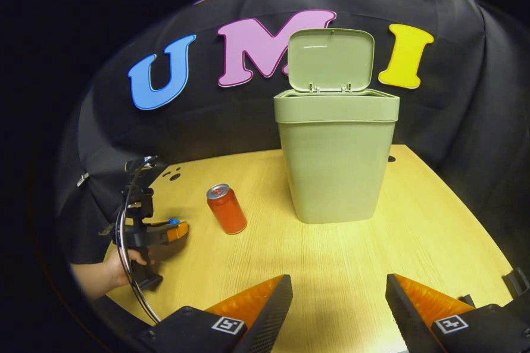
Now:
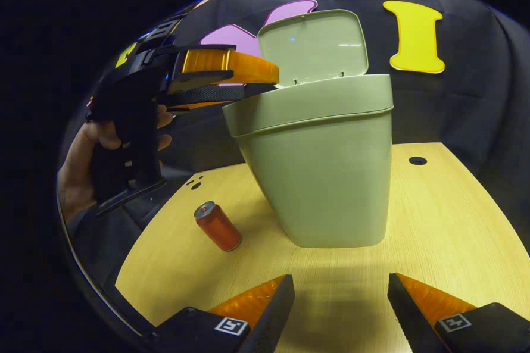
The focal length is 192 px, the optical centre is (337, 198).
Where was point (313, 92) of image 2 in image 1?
[357, 105]
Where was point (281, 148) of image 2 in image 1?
[322, 140]
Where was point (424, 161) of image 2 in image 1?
[394, 158]
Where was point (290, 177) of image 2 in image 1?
[320, 162]
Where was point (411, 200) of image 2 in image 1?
[387, 188]
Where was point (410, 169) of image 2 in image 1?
[382, 166]
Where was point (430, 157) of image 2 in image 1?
[397, 156]
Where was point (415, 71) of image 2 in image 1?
[396, 86]
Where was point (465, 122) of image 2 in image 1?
[428, 130]
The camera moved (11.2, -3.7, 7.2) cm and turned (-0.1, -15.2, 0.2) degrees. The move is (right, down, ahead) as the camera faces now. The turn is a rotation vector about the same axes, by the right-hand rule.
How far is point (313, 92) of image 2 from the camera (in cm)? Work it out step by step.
Same point in image 1: (357, 105)
Lens distortion: too large to triangulate
Depth by eye ~ 15.3 cm
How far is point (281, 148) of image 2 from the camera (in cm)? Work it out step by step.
Same point in image 1: (322, 140)
Lens distortion: too large to triangulate
Depth by eye ~ 20.1 cm
